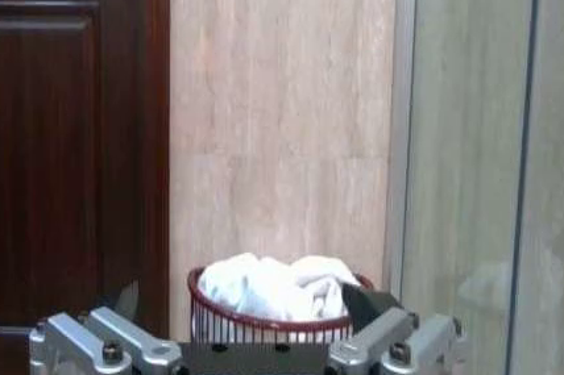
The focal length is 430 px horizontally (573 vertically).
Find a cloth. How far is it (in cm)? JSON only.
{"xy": [269, 288], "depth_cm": 83.2}
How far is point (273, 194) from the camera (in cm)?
99.6
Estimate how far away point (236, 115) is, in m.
0.982
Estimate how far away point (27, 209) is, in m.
1.110
